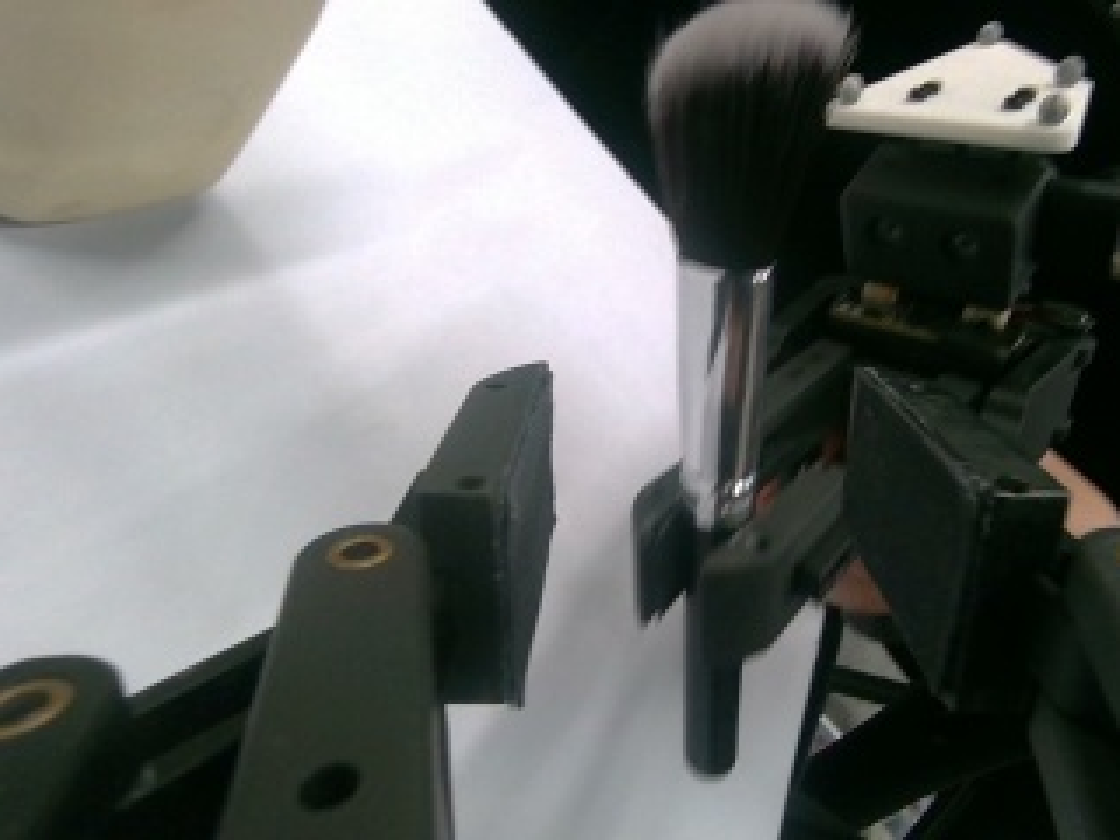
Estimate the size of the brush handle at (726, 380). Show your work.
Physical size: about 4.4 cm
Edges: (726, 271), (726, 530)
Apparent size = 530 - 271 = 259 px
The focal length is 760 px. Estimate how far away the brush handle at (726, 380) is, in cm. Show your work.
Depth = focal length * physical size / apparent size = 760 * 4.4 / 259 = 12.9 cm
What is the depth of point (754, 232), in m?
0.115
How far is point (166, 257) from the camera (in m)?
0.221
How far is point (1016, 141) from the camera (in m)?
0.159
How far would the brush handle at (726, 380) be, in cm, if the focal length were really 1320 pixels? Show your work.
Depth = focal length * physical size / apparent size = 1320 * 4.4 / 259 = 22.4 cm
